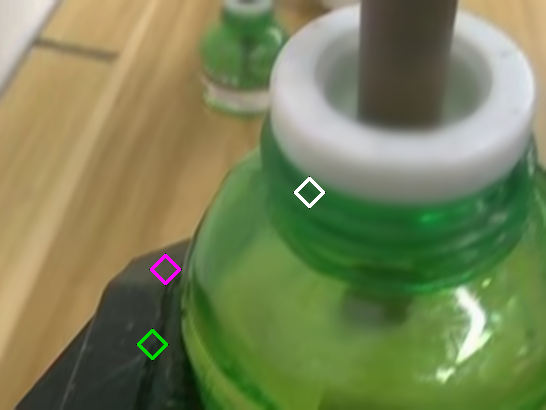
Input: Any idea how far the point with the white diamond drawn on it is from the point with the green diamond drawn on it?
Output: Estimated: 2.0cm.
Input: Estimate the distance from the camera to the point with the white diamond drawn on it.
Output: Somewhere near 6.1cm.
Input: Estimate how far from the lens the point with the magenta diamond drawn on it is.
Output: Close to 8.1cm.
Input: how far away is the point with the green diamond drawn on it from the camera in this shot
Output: The camera is 6.8cm from the point with the green diamond drawn on it.
